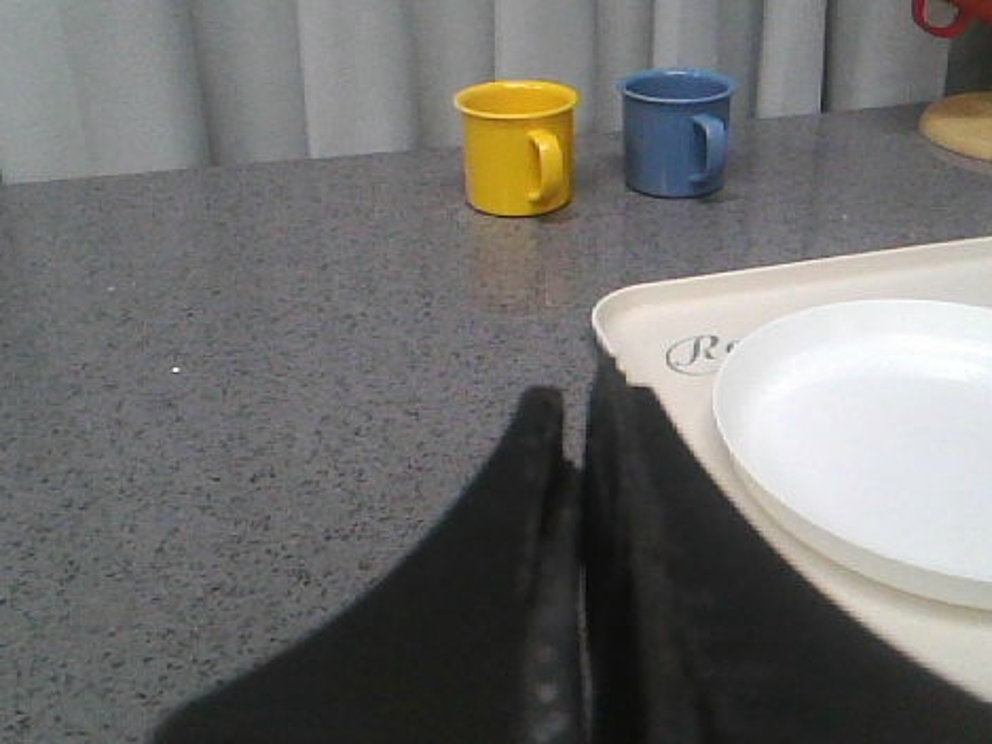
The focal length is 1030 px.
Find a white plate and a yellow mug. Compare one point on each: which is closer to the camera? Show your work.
White plate: at (976, 455), depth: about 40.3 cm
Yellow mug: at (519, 121), depth: about 61.7 cm
Comparison: 40.3 < 61.7
Closer to the camera: white plate
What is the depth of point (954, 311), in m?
0.480
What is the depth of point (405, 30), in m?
0.741
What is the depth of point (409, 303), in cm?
53.7
